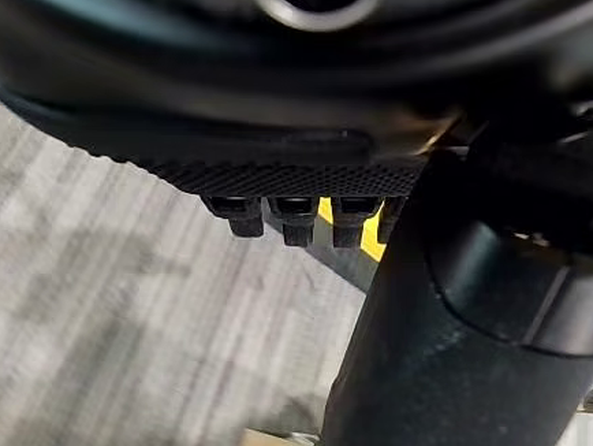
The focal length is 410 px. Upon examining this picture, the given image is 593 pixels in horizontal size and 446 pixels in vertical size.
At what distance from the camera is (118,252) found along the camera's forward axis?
555mm

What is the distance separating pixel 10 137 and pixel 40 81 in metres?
0.555

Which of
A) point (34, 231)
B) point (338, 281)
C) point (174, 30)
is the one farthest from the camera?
point (338, 281)

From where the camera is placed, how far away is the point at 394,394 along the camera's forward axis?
73mm

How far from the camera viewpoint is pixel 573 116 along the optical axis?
56 mm

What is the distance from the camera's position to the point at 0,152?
516mm

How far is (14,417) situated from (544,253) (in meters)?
0.570

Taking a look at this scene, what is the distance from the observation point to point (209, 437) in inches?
22.25

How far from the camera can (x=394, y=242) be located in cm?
7.5

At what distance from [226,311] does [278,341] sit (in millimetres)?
105

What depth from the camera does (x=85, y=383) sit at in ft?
1.648

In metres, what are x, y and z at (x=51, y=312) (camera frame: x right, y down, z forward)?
(-0.285, 0.107, 0.502)

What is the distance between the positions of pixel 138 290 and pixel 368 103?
1.826 feet

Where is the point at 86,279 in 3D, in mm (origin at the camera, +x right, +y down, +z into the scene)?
(-257, 72, 529)

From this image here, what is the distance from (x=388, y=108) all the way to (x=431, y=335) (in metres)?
0.038

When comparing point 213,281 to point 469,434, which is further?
point 213,281

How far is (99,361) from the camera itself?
515 millimetres

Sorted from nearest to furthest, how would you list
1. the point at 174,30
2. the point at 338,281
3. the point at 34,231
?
1. the point at 174,30
2. the point at 34,231
3. the point at 338,281

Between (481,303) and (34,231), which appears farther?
(34,231)

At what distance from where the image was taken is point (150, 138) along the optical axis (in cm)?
7.0

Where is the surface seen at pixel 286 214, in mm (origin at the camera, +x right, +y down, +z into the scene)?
(-4, -3, 163)

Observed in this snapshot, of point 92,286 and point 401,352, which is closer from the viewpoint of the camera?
point 401,352

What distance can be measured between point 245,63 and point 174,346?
569mm
